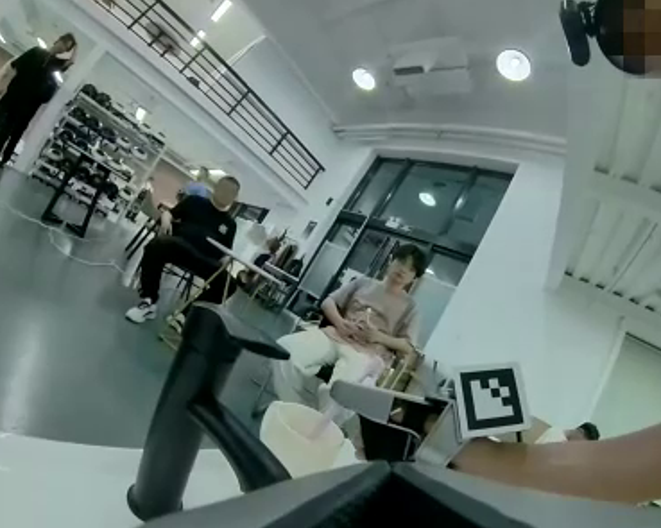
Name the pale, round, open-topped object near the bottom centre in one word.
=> Cup
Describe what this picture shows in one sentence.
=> A tilted wide-angle view of a bright indoor workspace shows a pale cup near black gripper parts, with people seated and standing in the background, shelves, a railing above and dark-framed windows.
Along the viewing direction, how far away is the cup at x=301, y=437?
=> About 24cm from the camera.
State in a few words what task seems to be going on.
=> Possibly handling a cup with a gripper.
